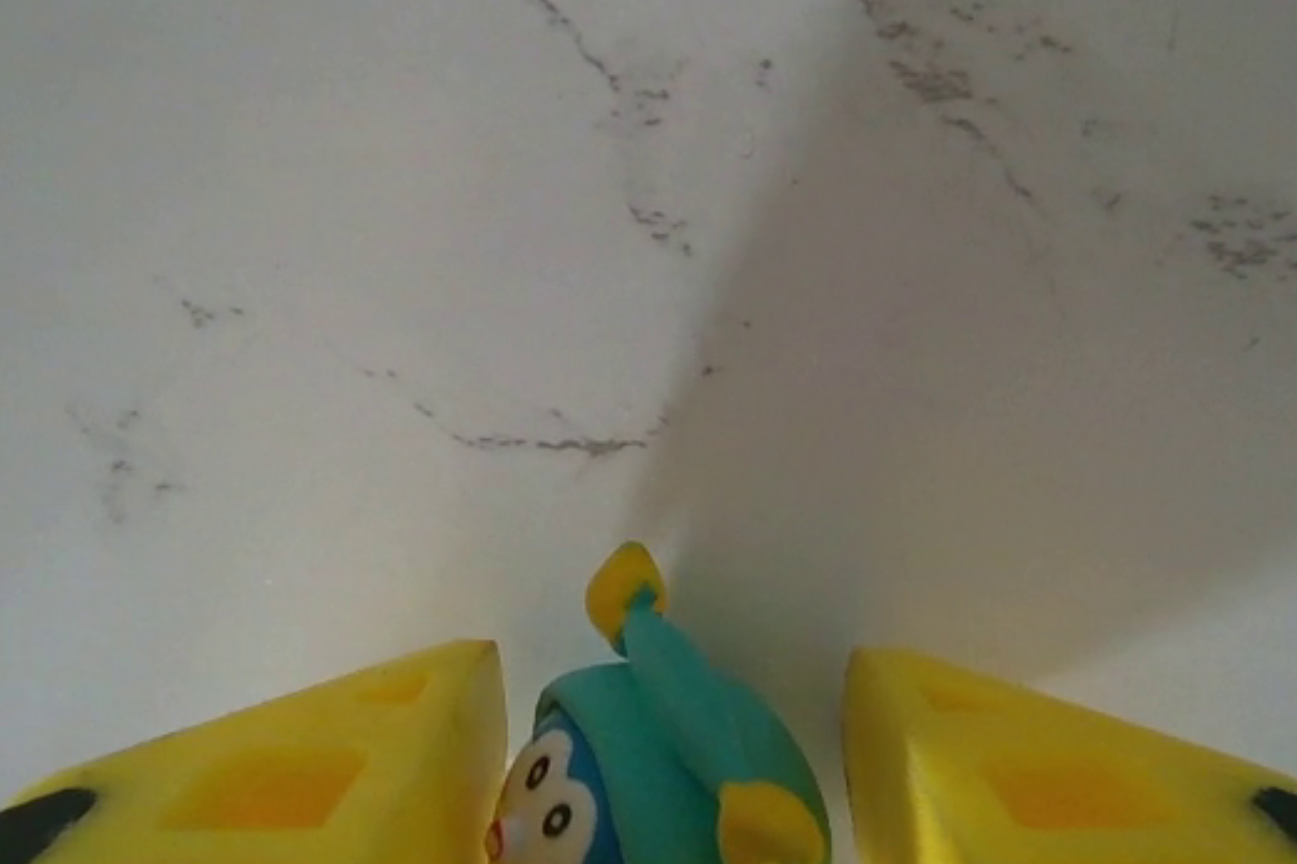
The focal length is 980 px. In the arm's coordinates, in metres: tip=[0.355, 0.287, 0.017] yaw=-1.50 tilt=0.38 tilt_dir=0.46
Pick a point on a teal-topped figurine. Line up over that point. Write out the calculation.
Teal-topped figurine: at (660, 788)
Spot straight below the gripper: (675, 694)
Gap right in the image ≈ 0.001 m
Gap up in the image ≈ 0.002 m
Image right, in the arm's axes = (cos(yaw), sin(yaw)) = (cos(-1.50), sin(-1.50)) = (0.071, -0.997)
Image up, in the arm's axes = (-sin(yaw), cos(yaw)) = (0.997, 0.071)
Move = gap right * image right + gap up * image up = 0.001 * (0.071, -0.997) + 0.002 * (0.997, 0.071) = (0.002, -0.001) m
Goal = tip + move = (0.355, 0.287) + (0.002, -0.001) = (0.357, 0.286) m
Distance to move = sqrt(0.002^2 + (-0.001)^2) = 0.002 m
Lined up before moving (within 0.02 m)? 0.002 < 0.02, so yes
